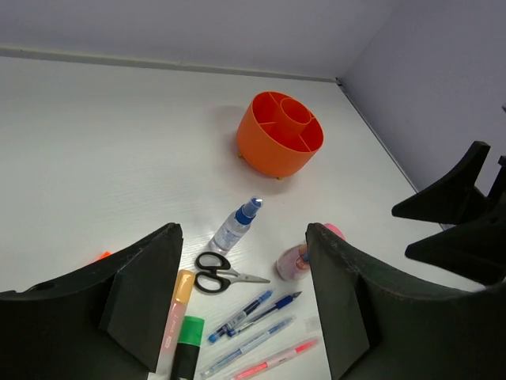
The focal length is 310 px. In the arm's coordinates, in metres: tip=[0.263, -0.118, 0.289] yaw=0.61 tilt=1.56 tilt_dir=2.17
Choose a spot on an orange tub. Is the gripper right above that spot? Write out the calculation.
Orange tub: at (277, 134)
Spot straight below the gripper: (148, 348)
Error right in the picture ≈ 0.141 m
Error up in the picture ≈ 0.341 m
Picture right, in the arm's axes = (cos(yaw), sin(yaw)) = (cos(0.61), sin(0.61)) = (0.820, 0.573)
Picture up, in the arm's axes = (-sin(yaw), cos(yaw)) = (-0.573, 0.820)
Move = error right × picture right + error up × picture up = 0.141 × (0.820, 0.573) + 0.341 × (-0.573, 0.820) = (-0.080, 0.360) m
Target = tip + move = (0.263, -0.118) + (-0.080, 0.360) = (0.183, 0.242) m
Distance to move = √((-0.080)² + 0.360²) = 0.369 m
Lined up (within 0.02 m)? 0.369 ≥ 0.02, so no
